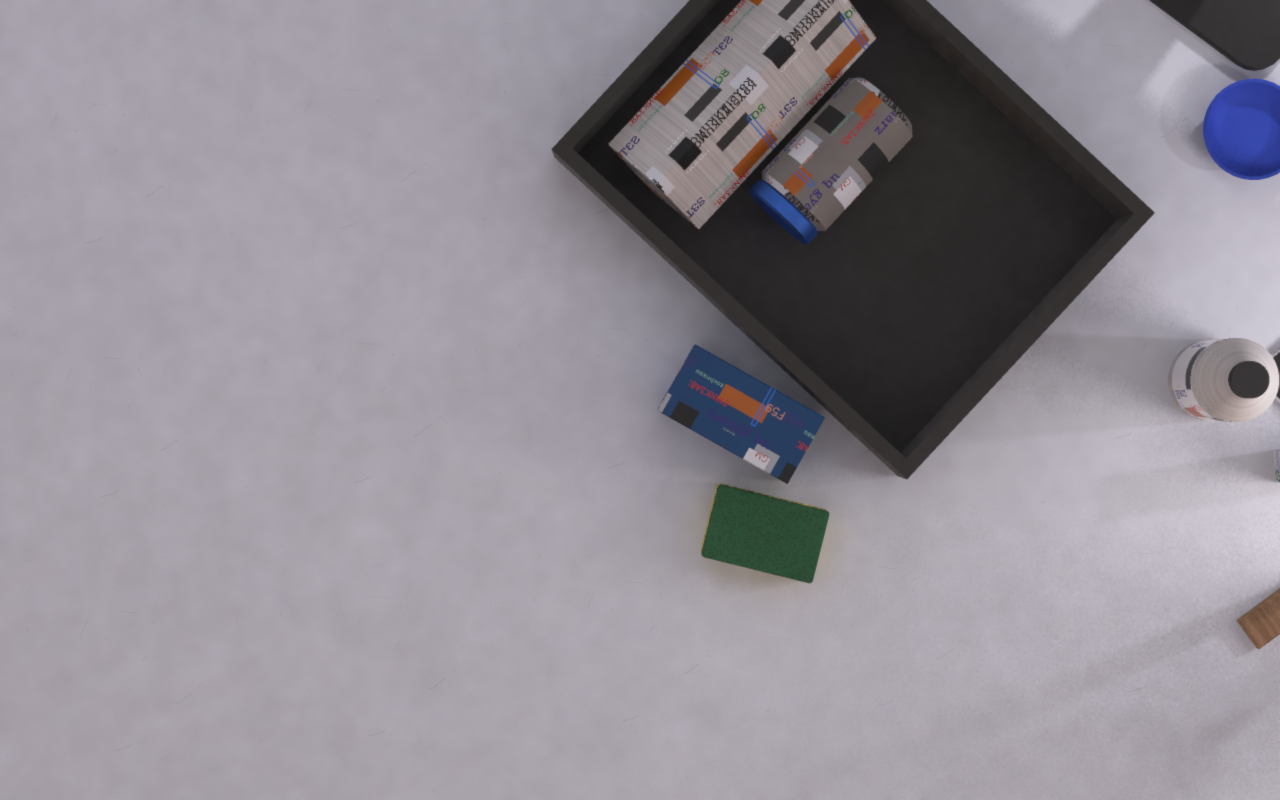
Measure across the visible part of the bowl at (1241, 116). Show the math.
True size ≈ 8.3 cm
Opposite edges: (1241, 80), (1241, 178)
Size in the image = 178 - 80 = 98 px
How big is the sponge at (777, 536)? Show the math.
True size ≈ 9.7 cm
Opposite edges: (708, 519), (820, 547)
Size in the image = √((820 - 708)² + (547 - 519)²) = 115 px
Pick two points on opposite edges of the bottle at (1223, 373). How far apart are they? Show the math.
True size ≈ 6.6 cm
Opposite edges: (1223, 339), (1223, 420)
Size in the image = 420 - 339 = 81 px
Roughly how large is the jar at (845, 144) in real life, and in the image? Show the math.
True size ≈ 13.6 cm
Opposite edges: (775, 220), (888, 99)
Size in the image = √((888 - 775)² + (220 - 99)²) = 166 px
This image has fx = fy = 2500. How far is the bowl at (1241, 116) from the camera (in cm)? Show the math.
Distance = focal length × true size / size in the image = 2500 × 8.3 / 98 = 211.7 cm
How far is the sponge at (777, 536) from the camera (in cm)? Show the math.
Distance = focal length × true size / size in the image = 2500 × 9.7 / 115 = 210.9 cm
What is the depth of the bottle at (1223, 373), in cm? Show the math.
Distance = focal length × true size / size in the image = 2500 × 6.6 / 81 = 203.7 cm
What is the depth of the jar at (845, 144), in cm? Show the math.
Distance = focal length × true size / size in the image = 2500 × 13.6 / 166 = 204.8 cm
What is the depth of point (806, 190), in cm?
205.9
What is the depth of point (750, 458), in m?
2.06
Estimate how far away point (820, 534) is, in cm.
210.1
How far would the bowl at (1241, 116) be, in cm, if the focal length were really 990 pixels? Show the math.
Distance = focal length × true size / size in the image = 990 × 8.3 / 98 = 83.8 cm
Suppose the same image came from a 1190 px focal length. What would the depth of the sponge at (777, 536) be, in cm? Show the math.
Distance = focal length × true size / size in the image = 1190 × 9.7 / 115 = 100.4 cm
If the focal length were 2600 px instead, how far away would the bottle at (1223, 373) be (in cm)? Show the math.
Distance = focal length × true size / size in the image = 2600 × 6.6 / 81 = 211.9 cm
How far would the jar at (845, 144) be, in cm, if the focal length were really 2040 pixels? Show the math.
Distance = focal length × true size / size in the image = 2040 × 13.6 / 166 = 167.1 cm
